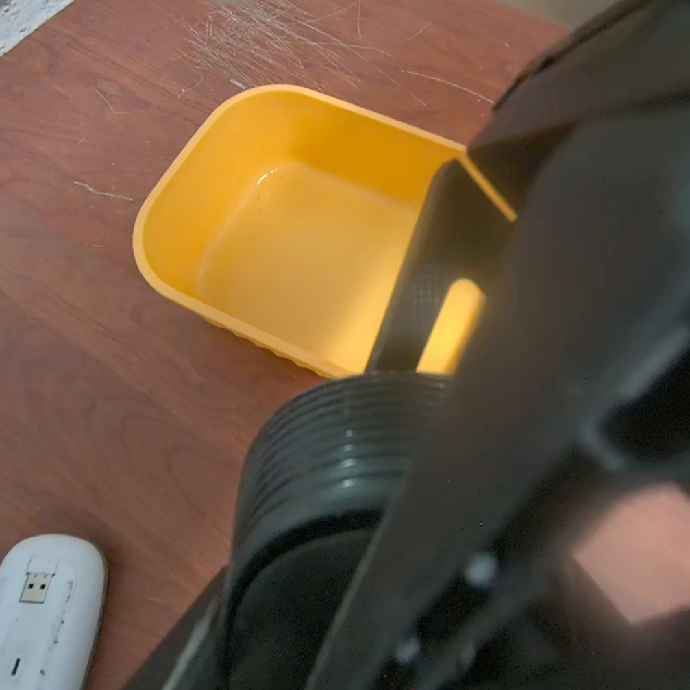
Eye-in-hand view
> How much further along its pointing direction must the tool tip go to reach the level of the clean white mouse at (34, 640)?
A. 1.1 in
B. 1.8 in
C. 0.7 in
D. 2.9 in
D
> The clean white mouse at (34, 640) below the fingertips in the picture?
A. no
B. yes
B
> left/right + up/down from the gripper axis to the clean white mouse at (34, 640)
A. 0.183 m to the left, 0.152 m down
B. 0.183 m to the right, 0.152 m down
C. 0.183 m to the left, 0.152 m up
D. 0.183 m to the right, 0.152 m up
A
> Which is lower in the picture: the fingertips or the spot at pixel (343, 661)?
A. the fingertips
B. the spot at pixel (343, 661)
B
